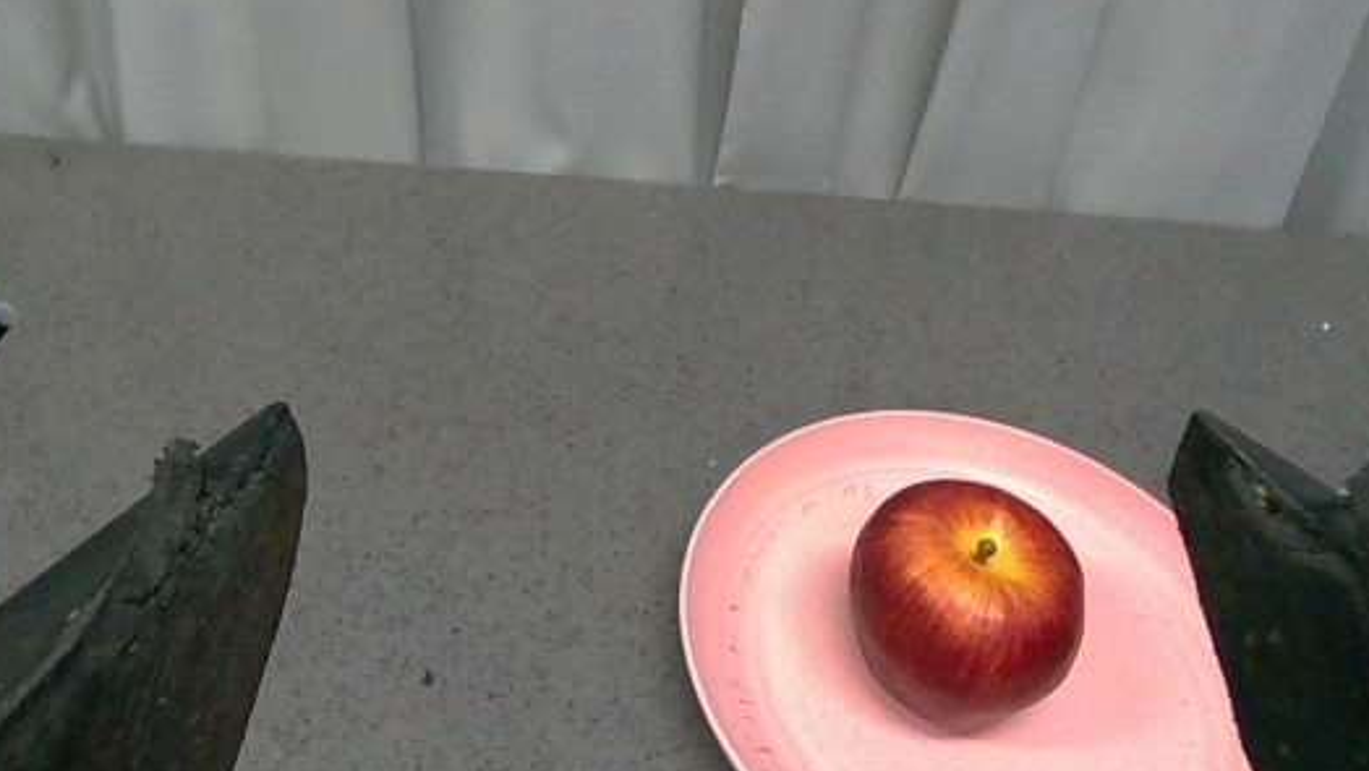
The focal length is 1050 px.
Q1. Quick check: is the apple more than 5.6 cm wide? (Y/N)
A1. Y

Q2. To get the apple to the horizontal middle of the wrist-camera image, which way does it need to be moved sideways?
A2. left

